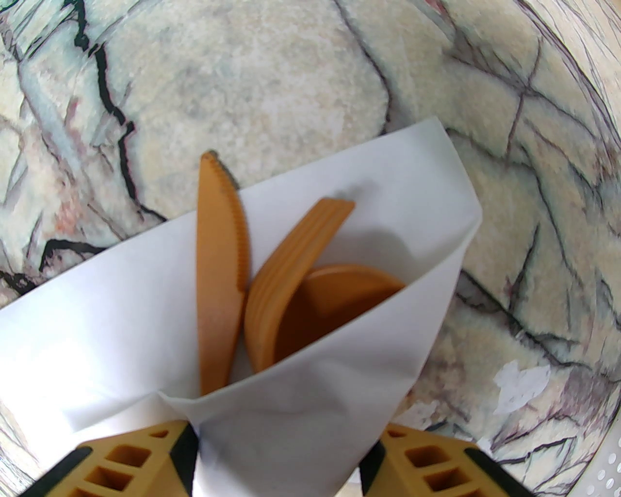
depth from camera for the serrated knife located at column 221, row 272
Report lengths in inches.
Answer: 3.3 in
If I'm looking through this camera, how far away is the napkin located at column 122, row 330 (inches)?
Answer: 3.5 in
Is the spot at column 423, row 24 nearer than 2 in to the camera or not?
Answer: No
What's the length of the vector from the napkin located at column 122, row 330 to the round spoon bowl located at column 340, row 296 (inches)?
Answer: 2.5 in
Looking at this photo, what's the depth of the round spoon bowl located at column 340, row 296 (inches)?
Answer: 2.9 in
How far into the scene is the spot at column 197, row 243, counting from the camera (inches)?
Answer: 3.3 in
